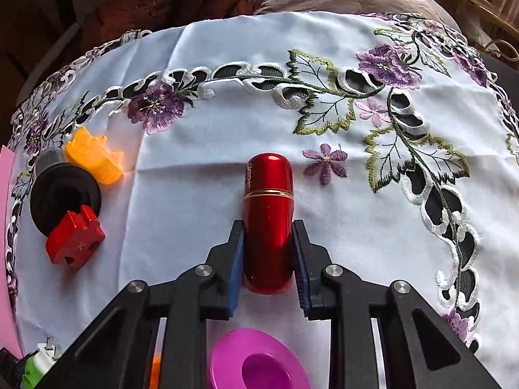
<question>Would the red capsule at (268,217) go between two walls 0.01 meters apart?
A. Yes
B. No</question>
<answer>B</answer>
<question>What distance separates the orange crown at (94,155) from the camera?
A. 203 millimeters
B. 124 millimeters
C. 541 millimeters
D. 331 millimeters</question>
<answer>B</answer>
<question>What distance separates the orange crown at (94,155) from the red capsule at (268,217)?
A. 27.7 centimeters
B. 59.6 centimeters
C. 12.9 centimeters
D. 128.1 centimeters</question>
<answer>C</answer>
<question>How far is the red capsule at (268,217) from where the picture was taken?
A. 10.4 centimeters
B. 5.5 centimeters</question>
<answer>A</answer>
